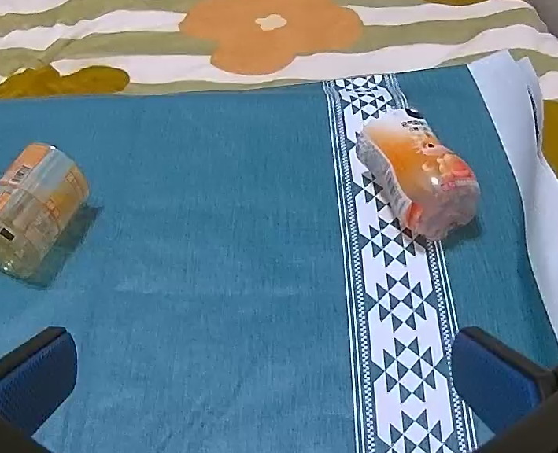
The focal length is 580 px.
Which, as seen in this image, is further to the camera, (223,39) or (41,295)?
(223,39)

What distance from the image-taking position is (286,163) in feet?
1.520

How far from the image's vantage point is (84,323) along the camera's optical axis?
37.3cm

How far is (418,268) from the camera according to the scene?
1.304ft

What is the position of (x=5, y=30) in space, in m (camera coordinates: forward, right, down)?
(0.977, -0.514, -0.366)

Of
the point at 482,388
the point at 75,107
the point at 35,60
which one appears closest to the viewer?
the point at 482,388

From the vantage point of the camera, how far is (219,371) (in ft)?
1.155

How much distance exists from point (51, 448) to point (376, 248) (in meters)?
0.254

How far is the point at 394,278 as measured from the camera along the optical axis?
1.289 ft

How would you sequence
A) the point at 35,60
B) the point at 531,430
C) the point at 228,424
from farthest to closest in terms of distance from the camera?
the point at 35,60
the point at 228,424
the point at 531,430

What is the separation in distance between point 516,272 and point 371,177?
135mm

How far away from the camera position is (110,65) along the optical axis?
0.874 metres

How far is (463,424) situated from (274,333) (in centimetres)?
13.1

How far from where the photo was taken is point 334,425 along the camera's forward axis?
32.8cm

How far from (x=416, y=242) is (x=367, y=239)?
36 mm

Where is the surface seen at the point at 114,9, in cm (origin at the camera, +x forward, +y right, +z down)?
(96.9, -29.3, -38.5)

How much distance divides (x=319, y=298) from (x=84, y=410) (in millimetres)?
167

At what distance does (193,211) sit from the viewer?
0.433 m

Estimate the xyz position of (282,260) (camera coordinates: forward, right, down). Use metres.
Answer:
(0.405, 0.002, 0.023)

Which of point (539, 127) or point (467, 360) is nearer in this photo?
point (467, 360)

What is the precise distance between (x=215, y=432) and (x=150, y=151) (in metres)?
0.247

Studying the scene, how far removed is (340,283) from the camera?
39.1 cm

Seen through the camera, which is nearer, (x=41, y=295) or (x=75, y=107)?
(x=41, y=295)
